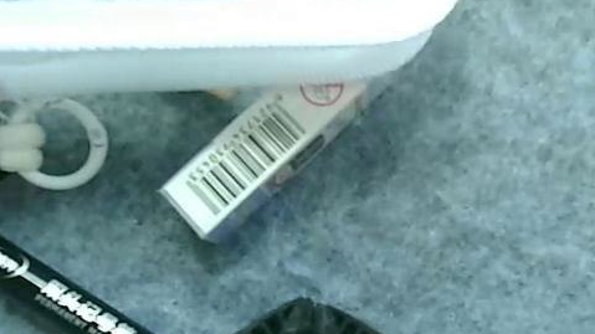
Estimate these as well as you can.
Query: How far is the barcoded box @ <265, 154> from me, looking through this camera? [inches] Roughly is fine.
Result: 5in
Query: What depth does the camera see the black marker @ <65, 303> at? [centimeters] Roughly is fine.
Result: 13cm
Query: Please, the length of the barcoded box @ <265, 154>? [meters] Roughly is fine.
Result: 0.05m
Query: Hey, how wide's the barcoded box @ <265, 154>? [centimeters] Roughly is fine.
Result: 2cm
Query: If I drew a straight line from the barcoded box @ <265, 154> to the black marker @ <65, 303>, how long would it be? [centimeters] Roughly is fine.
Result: 6cm
